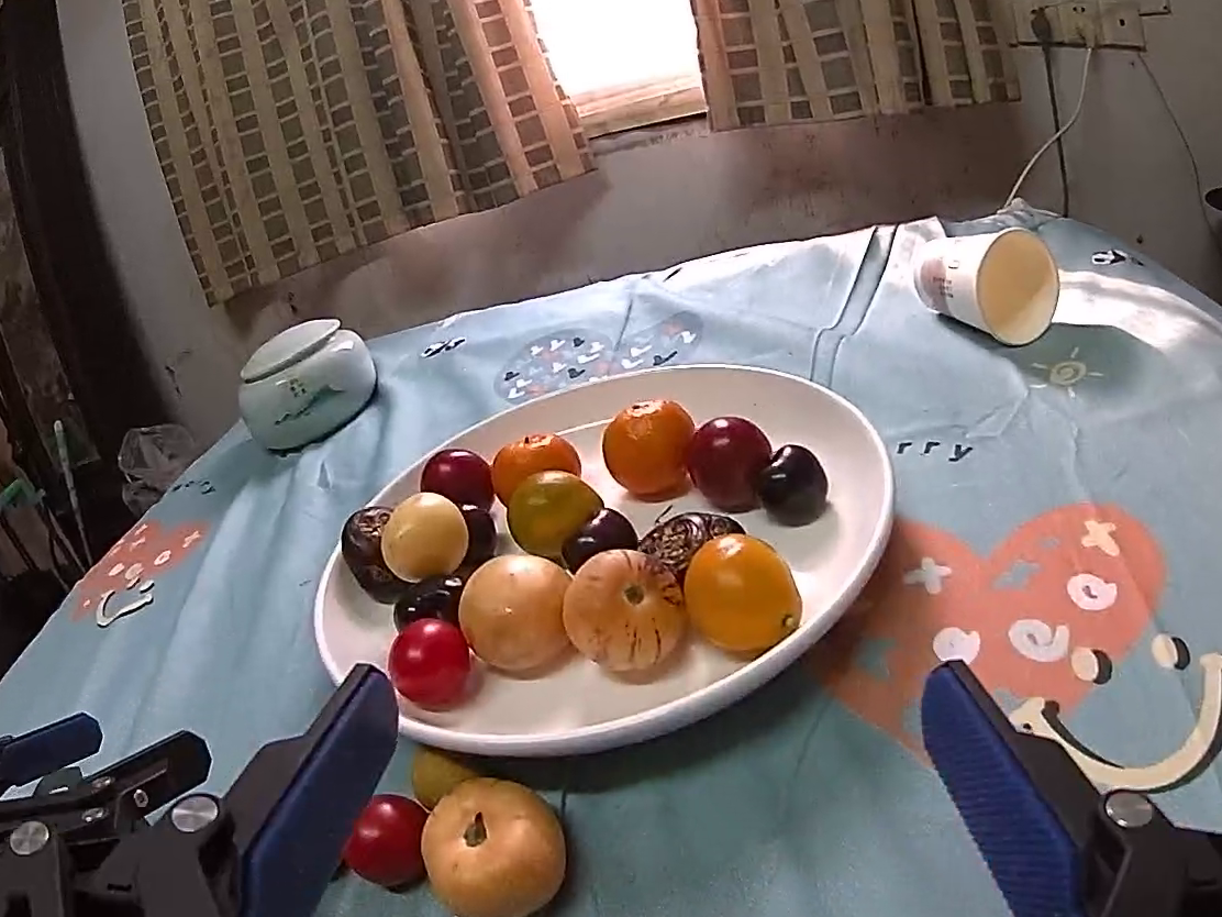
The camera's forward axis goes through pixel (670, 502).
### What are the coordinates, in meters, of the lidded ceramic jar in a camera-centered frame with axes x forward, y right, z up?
[0.521, -0.308, 0.084]

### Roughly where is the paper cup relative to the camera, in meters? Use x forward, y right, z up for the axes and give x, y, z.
[0.358, 0.193, 0.110]

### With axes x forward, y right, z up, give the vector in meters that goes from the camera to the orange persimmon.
[0.212, 0.025, -0.035]

